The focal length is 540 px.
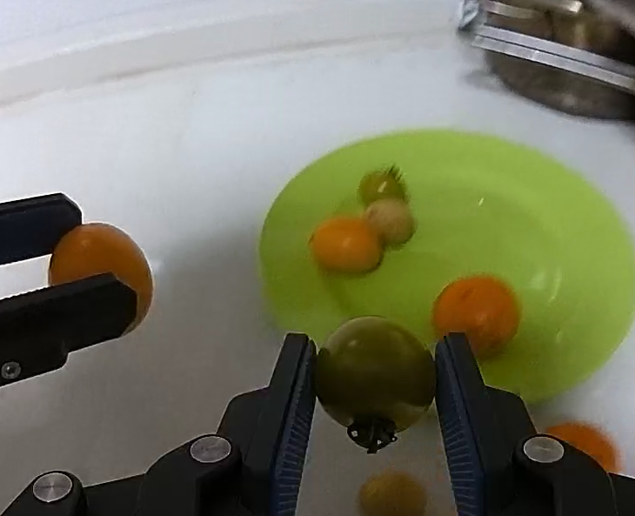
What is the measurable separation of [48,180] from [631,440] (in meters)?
0.436

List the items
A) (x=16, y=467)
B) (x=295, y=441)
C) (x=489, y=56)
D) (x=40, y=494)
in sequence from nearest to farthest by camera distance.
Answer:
(x=40, y=494)
(x=295, y=441)
(x=16, y=467)
(x=489, y=56)

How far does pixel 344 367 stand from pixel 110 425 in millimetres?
184

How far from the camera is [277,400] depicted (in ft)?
0.319

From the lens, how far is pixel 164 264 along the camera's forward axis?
1.065 ft

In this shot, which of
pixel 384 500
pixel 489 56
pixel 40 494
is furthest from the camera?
pixel 489 56

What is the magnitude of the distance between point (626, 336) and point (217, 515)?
264 mm

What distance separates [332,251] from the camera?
288mm

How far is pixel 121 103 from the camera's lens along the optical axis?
0.473 m

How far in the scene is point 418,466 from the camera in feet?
0.743

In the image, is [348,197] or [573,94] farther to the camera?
[573,94]

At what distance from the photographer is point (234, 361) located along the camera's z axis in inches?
10.76

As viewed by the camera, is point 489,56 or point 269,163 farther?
point 489,56

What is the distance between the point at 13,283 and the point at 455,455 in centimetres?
32.0

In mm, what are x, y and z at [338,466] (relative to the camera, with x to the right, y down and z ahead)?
(8, 95, 230)

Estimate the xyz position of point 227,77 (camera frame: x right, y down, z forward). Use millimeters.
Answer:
(-89, -171, 491)

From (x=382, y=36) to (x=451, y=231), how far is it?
0.305m

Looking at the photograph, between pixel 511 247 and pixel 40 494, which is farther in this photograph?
pixel 511 247

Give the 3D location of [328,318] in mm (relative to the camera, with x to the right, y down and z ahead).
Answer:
(5, 31, 272)

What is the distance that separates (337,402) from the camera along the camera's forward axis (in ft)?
0.380

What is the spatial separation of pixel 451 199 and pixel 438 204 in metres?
0.010

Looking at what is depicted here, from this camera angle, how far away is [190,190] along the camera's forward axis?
1.224 feet

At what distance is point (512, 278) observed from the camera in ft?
0.958
